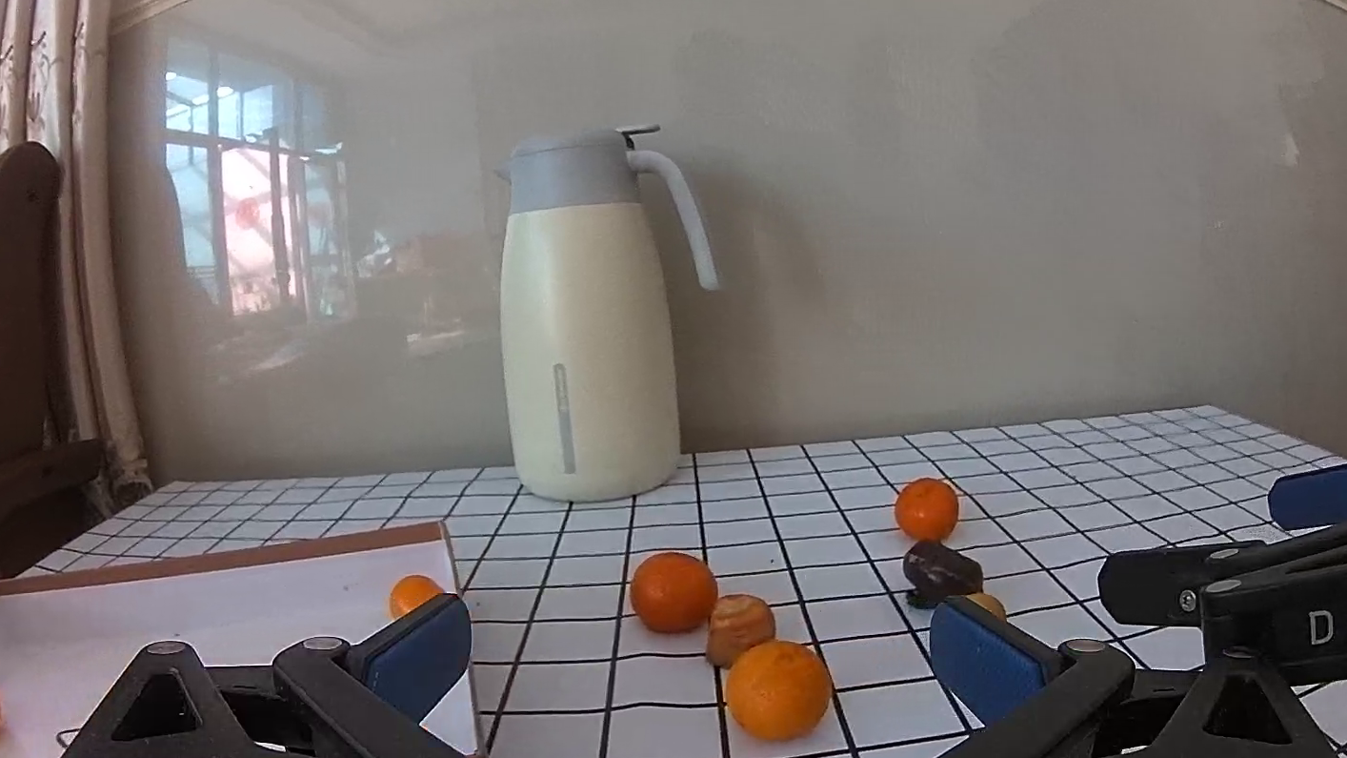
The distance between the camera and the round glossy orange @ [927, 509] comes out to 41 centimetres.
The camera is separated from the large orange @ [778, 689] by 25 centimetres.
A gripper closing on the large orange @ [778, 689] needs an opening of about 4 centimetres.
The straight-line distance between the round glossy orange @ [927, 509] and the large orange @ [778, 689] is 20 centimetres.
